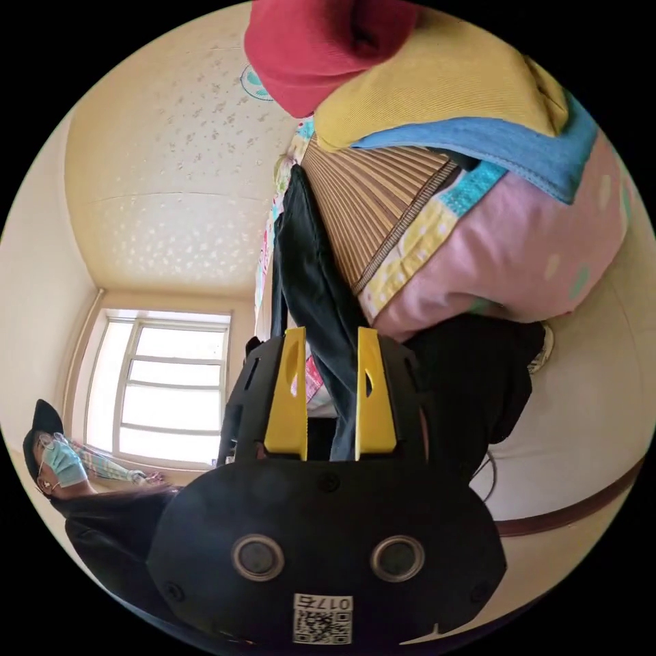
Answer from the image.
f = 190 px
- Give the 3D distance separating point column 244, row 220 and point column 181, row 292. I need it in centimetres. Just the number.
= 150.5
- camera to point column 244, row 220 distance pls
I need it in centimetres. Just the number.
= 162.4
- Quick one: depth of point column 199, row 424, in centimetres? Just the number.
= 179.3
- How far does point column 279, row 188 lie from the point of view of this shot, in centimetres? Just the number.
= 111.8
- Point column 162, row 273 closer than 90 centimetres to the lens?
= No.
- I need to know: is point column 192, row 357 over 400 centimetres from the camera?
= No.
